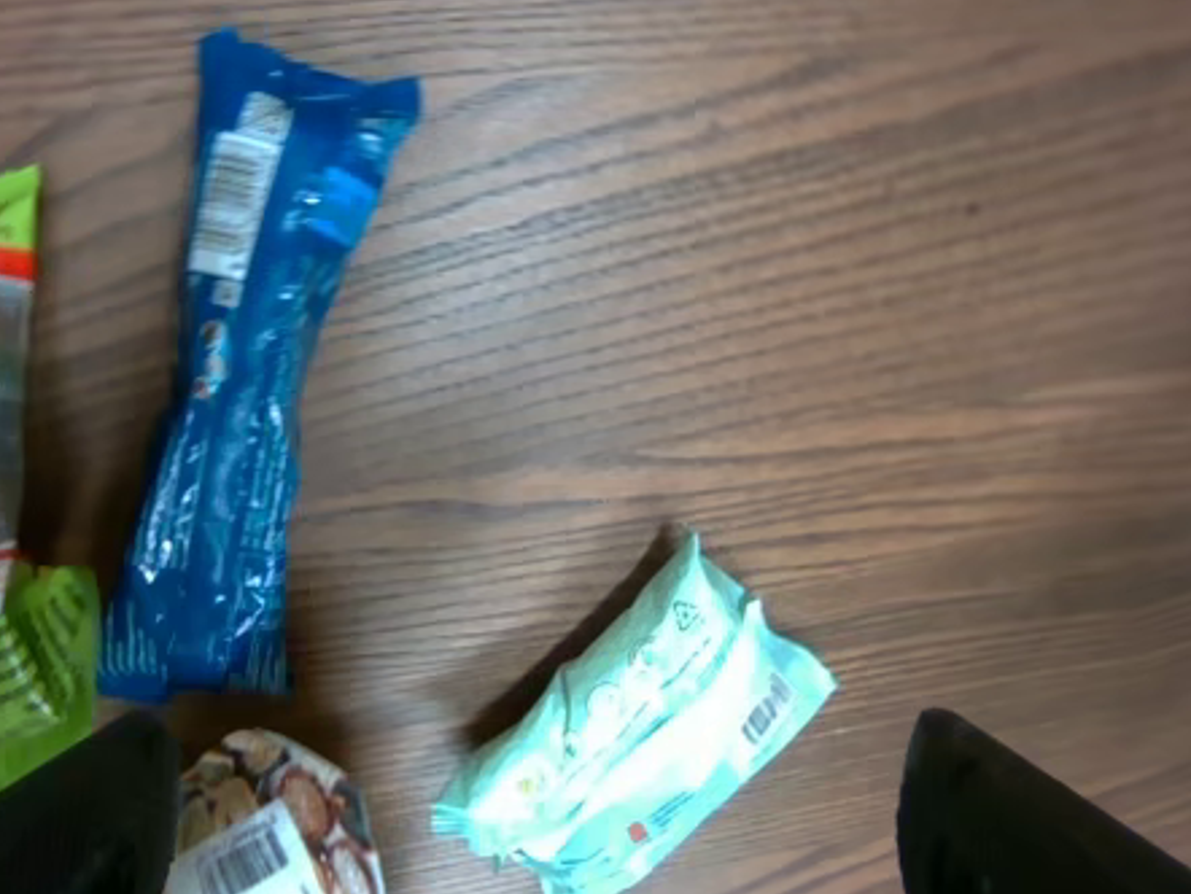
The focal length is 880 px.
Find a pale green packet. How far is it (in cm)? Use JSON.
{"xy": [688, 698], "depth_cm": 27.2}
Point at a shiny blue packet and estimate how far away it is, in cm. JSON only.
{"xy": [303, 127], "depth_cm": 22.8}
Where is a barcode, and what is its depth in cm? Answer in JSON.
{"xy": [766, 714], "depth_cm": 28.6}
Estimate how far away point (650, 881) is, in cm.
32.3
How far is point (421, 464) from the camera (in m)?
0.28
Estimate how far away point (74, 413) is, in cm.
25.9
